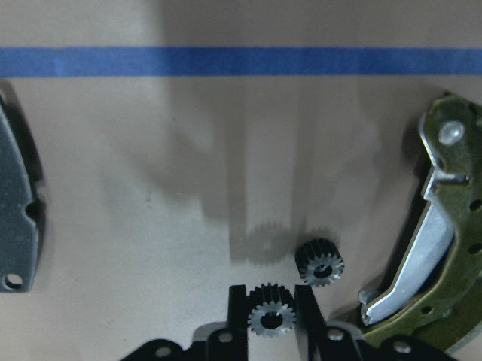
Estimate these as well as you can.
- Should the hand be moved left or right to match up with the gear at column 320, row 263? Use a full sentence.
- To line up with the gear at column 320, row 263, the gripper must shift right.
